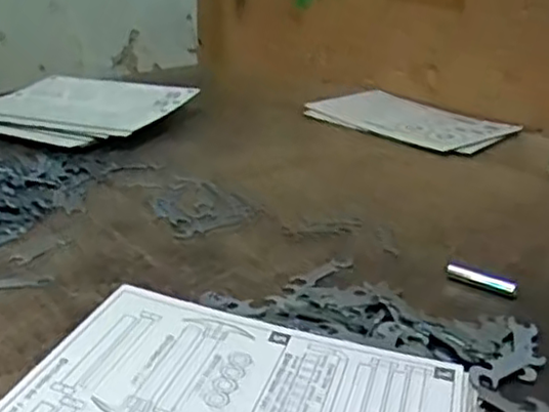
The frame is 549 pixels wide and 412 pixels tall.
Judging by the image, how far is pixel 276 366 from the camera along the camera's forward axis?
49.9 cm

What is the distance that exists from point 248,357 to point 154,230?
17.88 inches

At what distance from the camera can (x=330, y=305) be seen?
73.7 cm

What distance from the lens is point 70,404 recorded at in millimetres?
439

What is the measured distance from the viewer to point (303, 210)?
1.02m

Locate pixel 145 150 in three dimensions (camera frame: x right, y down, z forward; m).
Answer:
(-0.224, -0.098, 1.198)

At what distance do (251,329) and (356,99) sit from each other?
1.05 meters

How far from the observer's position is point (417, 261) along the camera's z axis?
845mm

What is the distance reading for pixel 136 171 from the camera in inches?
43.87

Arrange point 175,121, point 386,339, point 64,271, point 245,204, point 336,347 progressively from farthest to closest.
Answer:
point 175,121 → point 245,204 → point 64,271 → point 386,339 → point 336,347

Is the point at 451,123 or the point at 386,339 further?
the point at 451,123

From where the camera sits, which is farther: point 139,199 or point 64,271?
point 139,199

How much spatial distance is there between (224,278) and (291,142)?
529mm

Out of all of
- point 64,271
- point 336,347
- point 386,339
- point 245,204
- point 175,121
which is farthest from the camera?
point 175,121

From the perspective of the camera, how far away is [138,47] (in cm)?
242.0

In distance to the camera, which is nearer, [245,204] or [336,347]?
[336,347]

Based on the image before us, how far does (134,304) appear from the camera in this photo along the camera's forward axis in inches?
21.74

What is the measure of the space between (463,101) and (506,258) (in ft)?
2.36

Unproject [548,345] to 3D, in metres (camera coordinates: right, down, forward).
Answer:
(0.265, 0.136, 0.696)

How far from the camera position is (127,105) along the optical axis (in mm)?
1403

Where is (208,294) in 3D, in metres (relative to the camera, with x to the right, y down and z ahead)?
(-0.073, 0.097, 0.759)

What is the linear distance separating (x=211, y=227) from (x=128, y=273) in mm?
156

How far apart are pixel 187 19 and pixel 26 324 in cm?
162.5
